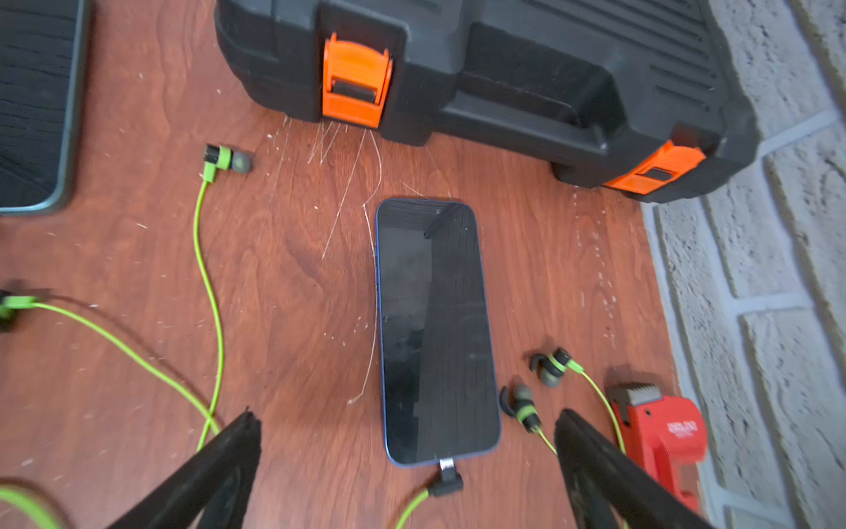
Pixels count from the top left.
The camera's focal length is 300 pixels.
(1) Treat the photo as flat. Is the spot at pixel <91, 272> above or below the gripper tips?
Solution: Above
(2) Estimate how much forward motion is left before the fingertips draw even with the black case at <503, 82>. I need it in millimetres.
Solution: Roughly 162 millimetres
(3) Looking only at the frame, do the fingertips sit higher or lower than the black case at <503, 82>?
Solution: Lower
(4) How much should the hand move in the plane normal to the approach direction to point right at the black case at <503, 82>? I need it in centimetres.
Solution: Right by 6.1 centimetres, up by 9.8 centimetres
